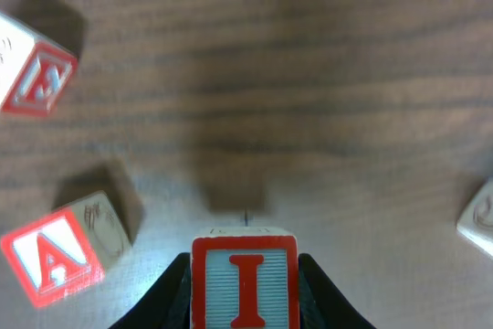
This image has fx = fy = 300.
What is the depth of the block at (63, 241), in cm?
11.1
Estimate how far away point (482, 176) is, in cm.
14.3
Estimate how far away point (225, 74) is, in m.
0.134
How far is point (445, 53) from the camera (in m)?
0.137
